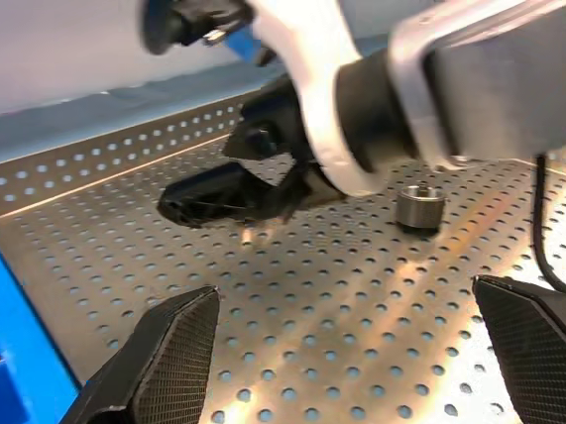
Prompt: How much jaw opening does the roller require? In cm, please. Number only.
Response: 3.5

Prompt: What's the range from the camera to the roller? In cm, please. Number only.
Response: 28.6

